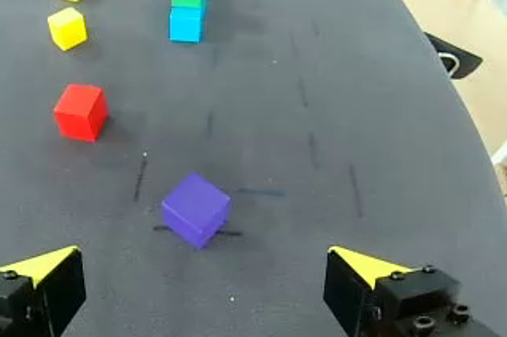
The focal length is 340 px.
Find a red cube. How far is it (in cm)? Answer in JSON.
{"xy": [81, 110], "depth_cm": 23.0}
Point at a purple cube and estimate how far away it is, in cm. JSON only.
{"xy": [194, 210], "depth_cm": 18.7}
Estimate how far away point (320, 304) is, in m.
0.18
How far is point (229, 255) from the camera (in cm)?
20.1
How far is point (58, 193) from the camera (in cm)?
21.9
